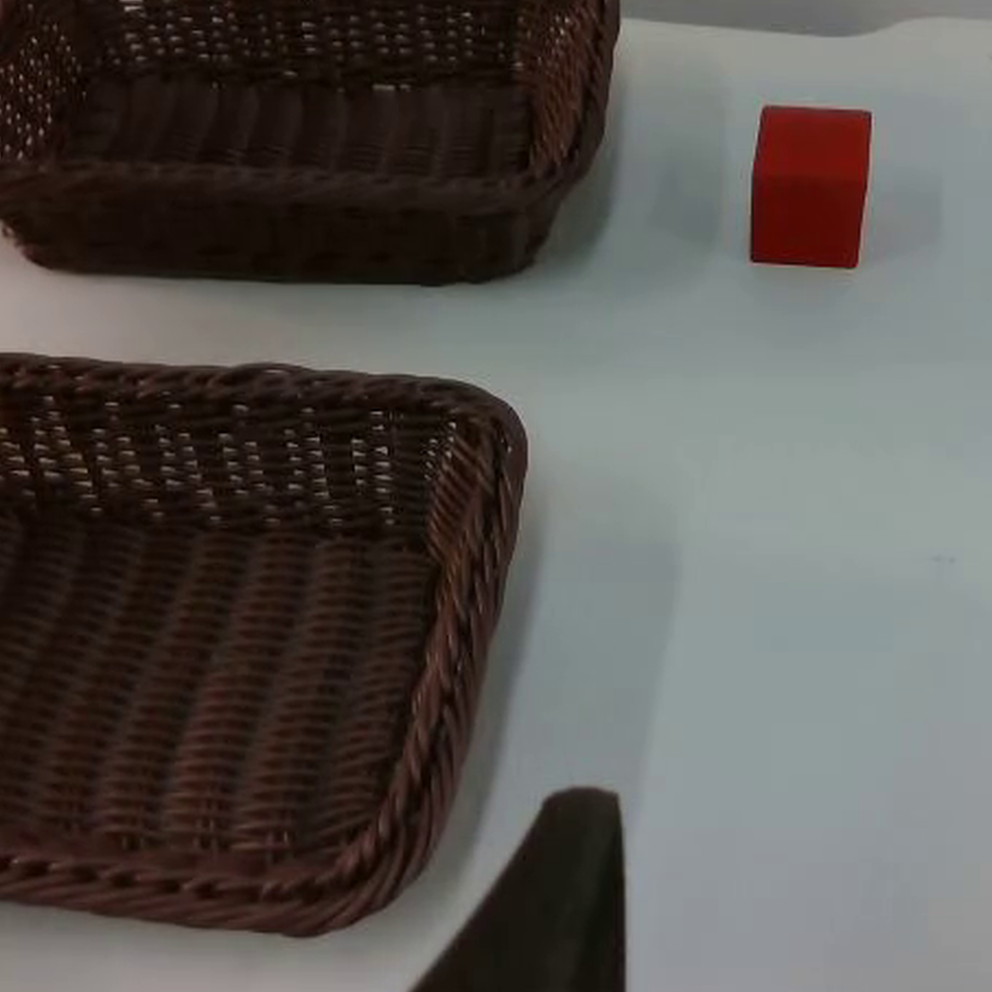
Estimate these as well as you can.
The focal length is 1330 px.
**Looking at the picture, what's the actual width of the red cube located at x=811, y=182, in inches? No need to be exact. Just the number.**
2

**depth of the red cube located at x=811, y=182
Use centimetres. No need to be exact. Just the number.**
56

